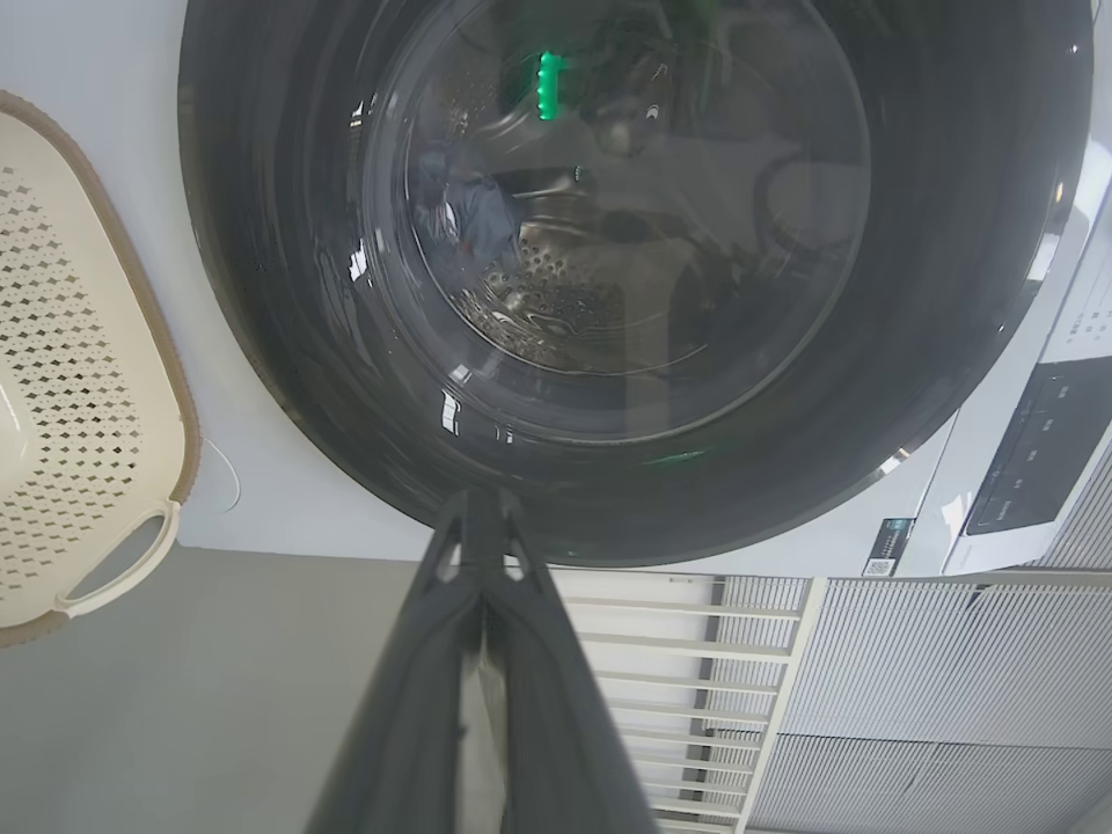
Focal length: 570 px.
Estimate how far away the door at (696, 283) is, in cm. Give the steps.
Actual size ~ 45.6 cm
Endpoints: (212, 283), (1030, 283)
Size in pixels = 1030 - 212 = 818 px
Depth = focal length * actual size / size in pixels = 570 * 45.6 / 818 = 31.8 cm
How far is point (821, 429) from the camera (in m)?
0.350
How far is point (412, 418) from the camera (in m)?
0.388
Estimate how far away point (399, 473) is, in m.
0.400
